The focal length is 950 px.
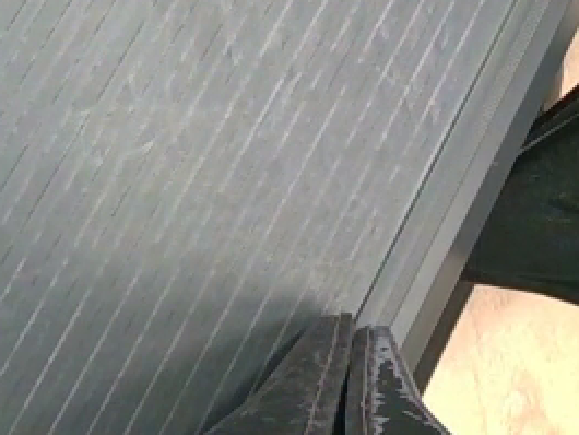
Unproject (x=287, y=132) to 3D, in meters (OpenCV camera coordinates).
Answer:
(0.000, -0.013, 0.145)

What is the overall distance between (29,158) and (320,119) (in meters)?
0.043

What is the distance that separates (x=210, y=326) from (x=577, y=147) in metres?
0.082

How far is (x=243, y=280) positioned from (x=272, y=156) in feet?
0.063

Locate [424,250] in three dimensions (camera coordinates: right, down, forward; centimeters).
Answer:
(2.3, 0.5, 15.6)

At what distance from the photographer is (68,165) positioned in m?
0.133

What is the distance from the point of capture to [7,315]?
13.1cm

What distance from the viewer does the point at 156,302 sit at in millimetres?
139

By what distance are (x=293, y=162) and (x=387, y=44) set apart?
0.082 ft

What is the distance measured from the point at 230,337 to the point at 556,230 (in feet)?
0.261

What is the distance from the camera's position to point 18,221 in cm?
13.1

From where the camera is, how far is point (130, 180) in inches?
5.36

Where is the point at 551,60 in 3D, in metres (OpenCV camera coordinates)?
(0.048, -0.029, 0.168)

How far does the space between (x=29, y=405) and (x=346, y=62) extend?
68mm

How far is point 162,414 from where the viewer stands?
14.1cm

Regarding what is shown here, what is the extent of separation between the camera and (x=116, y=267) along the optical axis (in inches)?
5.37

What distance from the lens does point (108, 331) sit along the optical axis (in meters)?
0.137

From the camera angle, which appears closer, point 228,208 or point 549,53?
point 228,208

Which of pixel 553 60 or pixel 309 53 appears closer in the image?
pixel 309 53

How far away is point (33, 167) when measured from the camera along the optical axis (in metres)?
0.131
